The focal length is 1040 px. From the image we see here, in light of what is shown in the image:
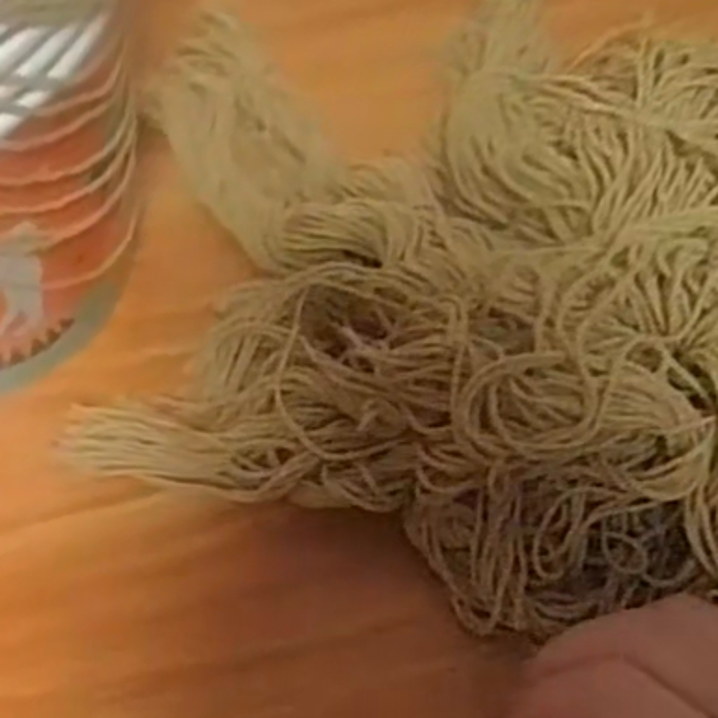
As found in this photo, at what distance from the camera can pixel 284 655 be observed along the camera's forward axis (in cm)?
31.4

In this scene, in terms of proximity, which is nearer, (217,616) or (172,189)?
(217,616)

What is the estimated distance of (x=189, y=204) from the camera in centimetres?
39.4

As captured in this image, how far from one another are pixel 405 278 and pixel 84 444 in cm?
11.9

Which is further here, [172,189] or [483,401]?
[172,189]

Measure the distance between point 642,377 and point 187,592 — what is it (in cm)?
15.3

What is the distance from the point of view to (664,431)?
303 mm

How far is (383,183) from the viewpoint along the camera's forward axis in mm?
381

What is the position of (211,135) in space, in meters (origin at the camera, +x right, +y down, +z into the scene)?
(-0.056, -0.083, 0.396)

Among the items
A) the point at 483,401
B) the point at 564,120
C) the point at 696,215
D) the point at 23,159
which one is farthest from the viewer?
the point at 564,120

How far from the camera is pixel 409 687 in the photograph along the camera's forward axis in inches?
11.97

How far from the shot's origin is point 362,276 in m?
0.345

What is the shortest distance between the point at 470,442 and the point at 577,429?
0.095 feet

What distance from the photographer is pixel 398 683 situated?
0.305 m

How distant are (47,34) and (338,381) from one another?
0.436ft

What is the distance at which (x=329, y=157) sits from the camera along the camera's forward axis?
1.287ft

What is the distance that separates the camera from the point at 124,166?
0.326 m

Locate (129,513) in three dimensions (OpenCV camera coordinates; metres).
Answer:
(-0.077, 0.052, 0.338)

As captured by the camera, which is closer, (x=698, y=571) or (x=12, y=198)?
(x=12, y=198)

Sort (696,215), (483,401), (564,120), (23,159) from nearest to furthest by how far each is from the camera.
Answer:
1. (23,159)
2. (483,401)
3. (696,215)
4. (564,120)

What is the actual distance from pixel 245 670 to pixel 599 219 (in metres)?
0.179

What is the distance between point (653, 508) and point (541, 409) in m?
0.052

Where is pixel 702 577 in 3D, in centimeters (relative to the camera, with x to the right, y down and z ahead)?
(10.1, 6.5, 31.1)
